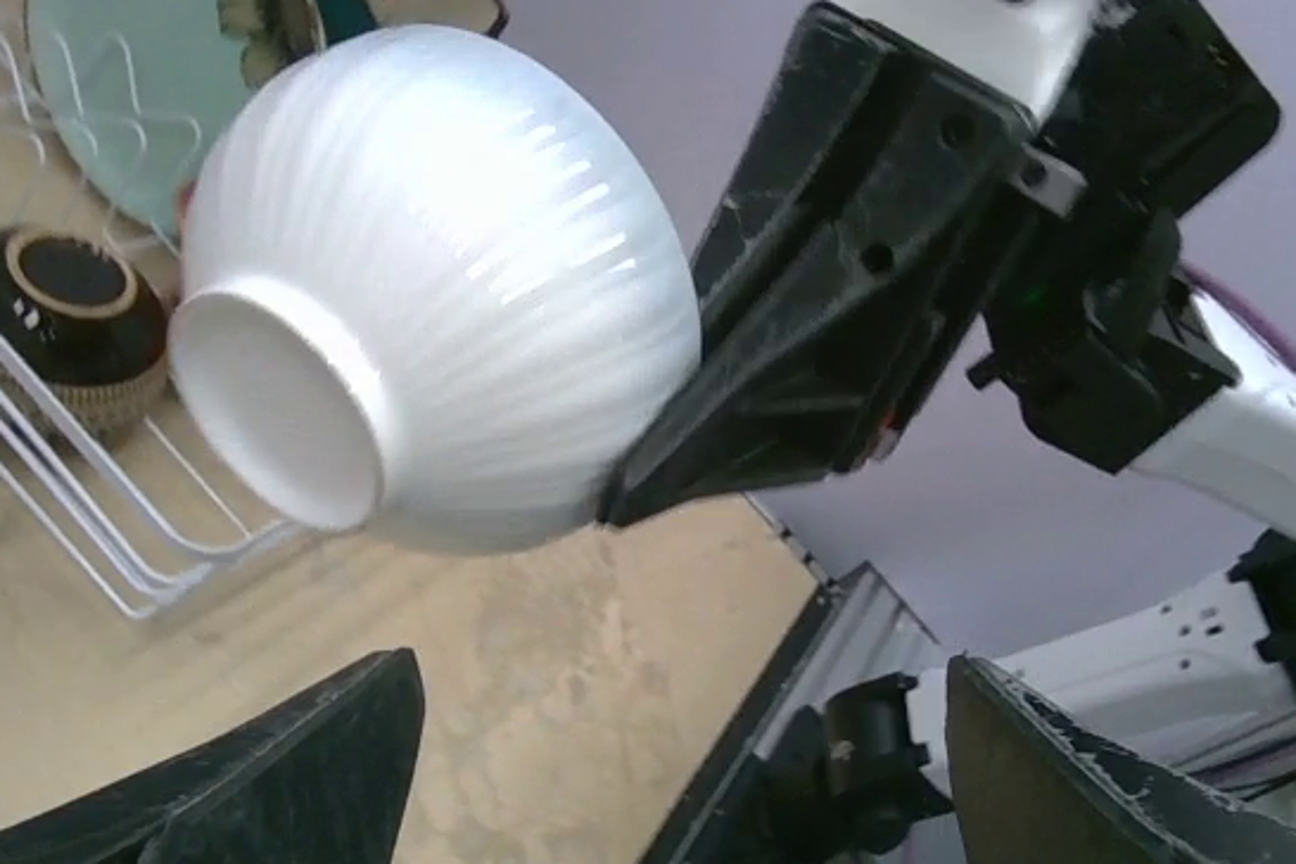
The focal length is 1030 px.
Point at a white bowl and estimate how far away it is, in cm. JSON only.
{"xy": [440, 328], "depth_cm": 19.4}
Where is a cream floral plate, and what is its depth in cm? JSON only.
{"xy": [174, 8], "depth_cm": 56.6}
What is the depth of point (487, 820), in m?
0.561
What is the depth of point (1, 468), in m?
0.484
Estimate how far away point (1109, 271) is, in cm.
34.2
